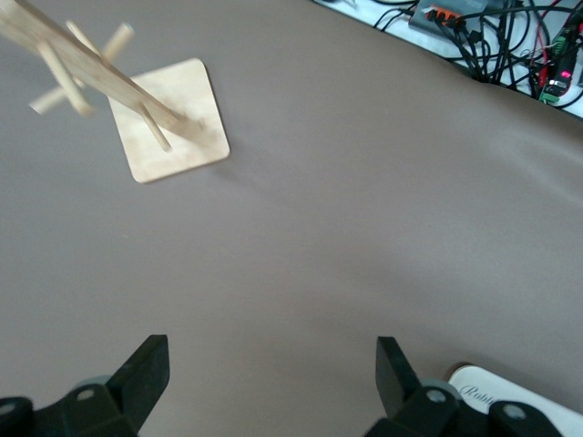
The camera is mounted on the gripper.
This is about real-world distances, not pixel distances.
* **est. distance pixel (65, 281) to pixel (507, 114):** 77.8 centimetres
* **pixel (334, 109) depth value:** 57.0 centimetres
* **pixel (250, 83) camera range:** 56.8 centimetres
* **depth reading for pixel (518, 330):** 58.8 centimetres
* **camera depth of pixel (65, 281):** 58.1 centimetres
